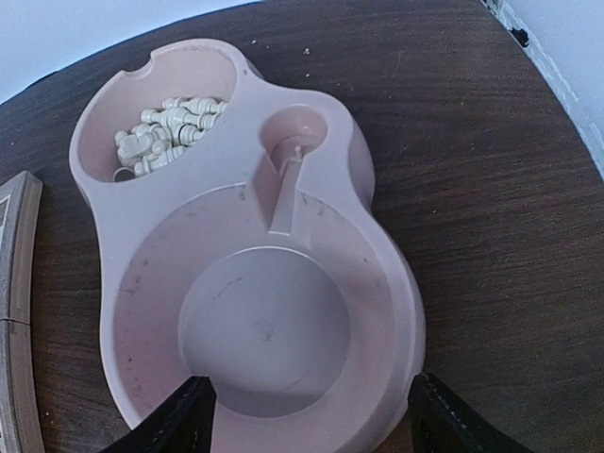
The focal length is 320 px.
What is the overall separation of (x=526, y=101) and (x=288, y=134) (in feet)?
0.674

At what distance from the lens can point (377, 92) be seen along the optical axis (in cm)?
22.5

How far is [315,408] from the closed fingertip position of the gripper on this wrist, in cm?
4.9

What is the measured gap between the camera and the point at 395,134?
20.6 centimetres

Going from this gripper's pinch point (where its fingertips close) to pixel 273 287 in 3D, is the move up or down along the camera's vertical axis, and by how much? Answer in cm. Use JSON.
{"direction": "up", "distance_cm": 2.2}

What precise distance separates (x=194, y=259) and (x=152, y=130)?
0.113 meters

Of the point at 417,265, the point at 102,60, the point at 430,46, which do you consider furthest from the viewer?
the point at 102,60

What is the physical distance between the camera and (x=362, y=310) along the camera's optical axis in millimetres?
139

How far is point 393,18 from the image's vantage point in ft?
0.889

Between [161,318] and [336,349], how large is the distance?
8.9cm

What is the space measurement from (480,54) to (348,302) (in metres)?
0.255

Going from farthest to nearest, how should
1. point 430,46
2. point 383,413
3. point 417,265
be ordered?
point 430,46, point 417,265, point 383,413

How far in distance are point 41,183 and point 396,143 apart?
319mm

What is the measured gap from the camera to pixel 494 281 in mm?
157

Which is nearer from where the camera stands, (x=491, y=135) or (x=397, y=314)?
(x=397, y=314)

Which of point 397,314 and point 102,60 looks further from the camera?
point 102,60

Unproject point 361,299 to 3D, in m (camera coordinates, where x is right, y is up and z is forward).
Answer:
(0.025, -0.034, 0.139)

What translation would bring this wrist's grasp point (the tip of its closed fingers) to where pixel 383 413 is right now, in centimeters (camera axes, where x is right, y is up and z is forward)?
(2.5, -1.2, 0.5)

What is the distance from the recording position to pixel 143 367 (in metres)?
0.126

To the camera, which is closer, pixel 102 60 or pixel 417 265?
pixel 417 265

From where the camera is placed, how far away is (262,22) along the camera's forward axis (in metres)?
0.291

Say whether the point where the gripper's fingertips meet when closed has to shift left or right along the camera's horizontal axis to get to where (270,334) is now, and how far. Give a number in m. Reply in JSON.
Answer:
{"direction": "left", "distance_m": 0.020}

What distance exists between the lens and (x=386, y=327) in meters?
0.116

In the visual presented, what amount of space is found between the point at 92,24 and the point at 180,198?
40.3cm

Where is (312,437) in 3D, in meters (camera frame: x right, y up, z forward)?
(0.002, -0.085, 0.108)

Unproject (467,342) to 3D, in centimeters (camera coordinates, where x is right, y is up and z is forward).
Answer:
(8.5, -6.2, 14.7)

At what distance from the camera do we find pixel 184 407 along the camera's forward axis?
73 millimetres
